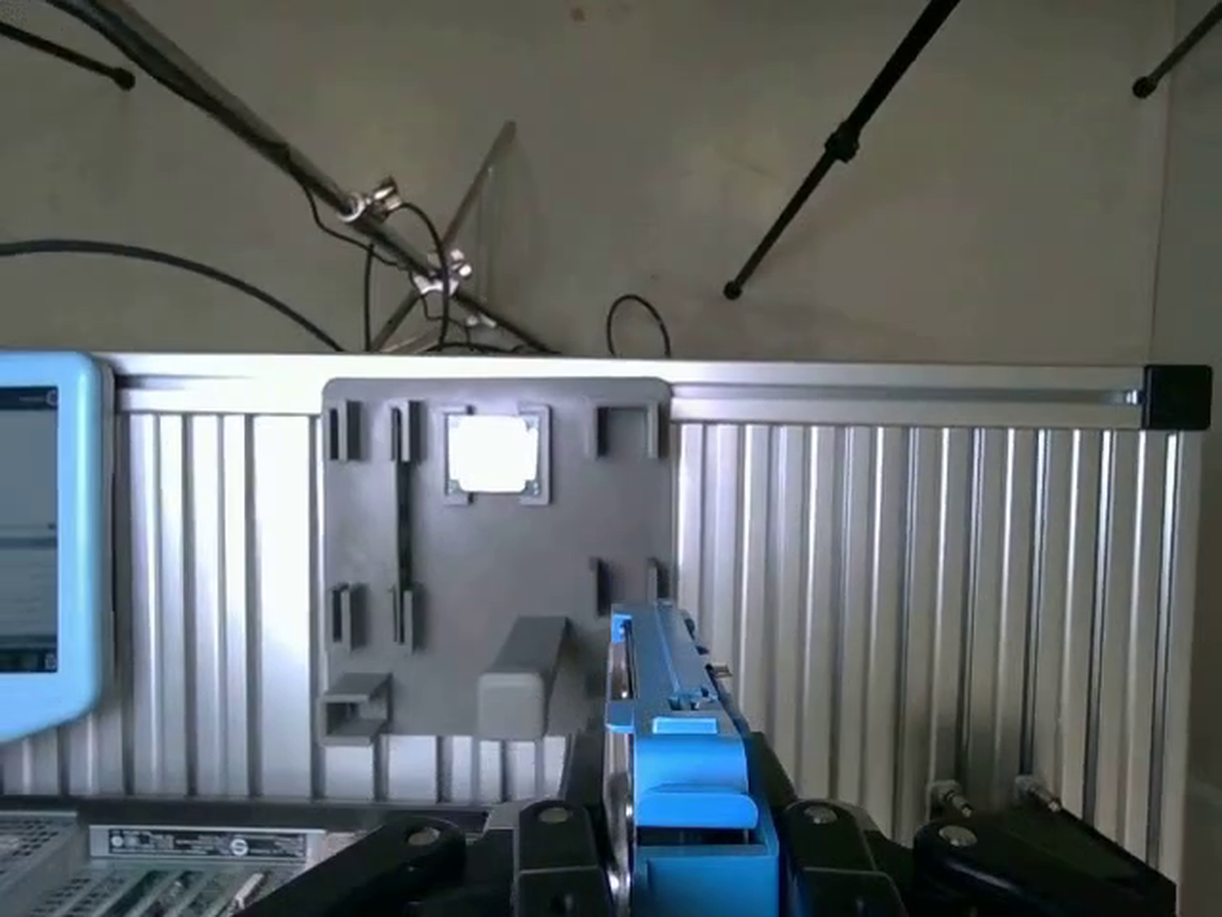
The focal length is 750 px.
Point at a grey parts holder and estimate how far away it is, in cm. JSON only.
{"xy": [499, 511], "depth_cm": 44.8}
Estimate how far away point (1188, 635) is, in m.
0.455
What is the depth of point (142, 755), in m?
0.459
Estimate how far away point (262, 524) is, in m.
0.457
